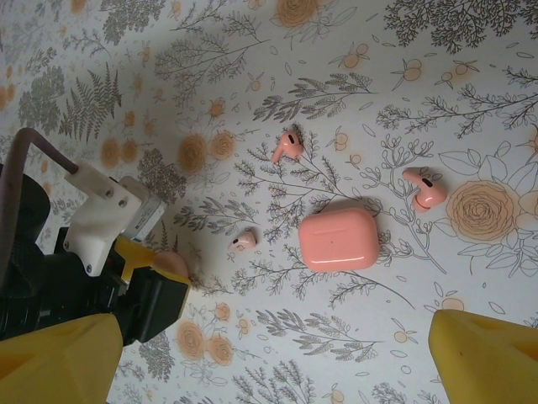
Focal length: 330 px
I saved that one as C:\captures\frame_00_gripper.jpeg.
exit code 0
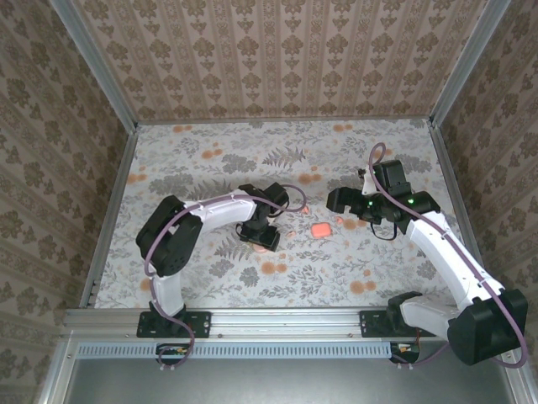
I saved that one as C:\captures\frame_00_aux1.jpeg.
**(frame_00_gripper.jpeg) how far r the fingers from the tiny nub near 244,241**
approx. 201 millimeters

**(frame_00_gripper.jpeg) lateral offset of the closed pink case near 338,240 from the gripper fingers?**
48 millimeters right

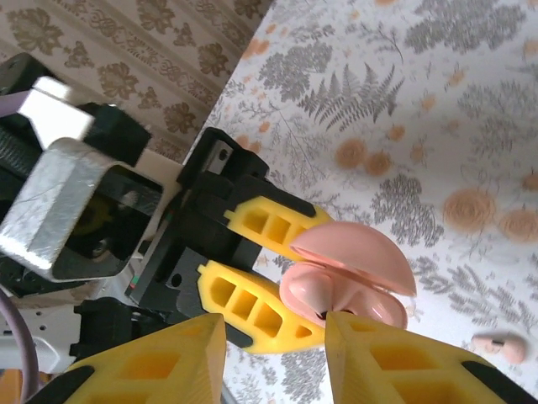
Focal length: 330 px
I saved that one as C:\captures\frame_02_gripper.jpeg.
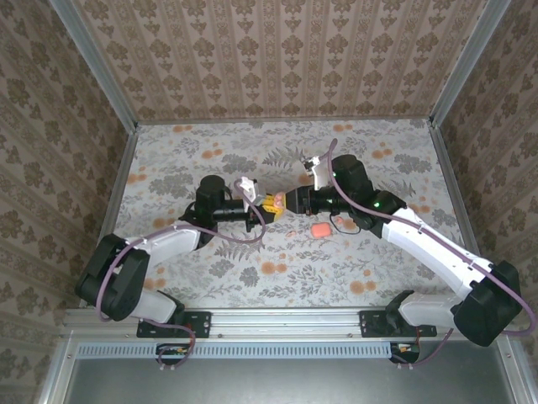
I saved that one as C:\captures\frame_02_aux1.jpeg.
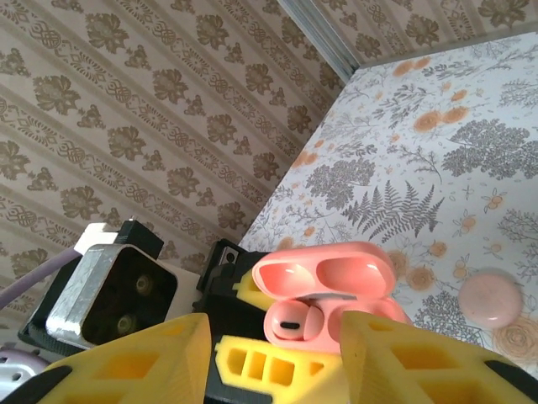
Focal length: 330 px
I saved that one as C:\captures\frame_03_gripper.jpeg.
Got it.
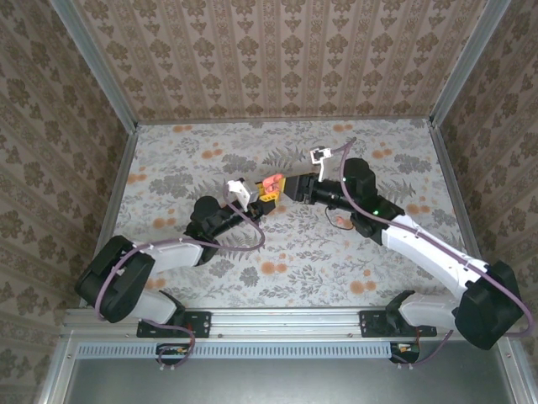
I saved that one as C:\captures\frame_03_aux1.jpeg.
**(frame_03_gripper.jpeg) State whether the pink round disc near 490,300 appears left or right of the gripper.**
right

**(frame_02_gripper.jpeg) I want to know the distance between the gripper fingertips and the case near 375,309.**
approx. 43 millimeters

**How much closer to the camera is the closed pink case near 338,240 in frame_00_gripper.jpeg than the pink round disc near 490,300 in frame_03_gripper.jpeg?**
53 millimeters

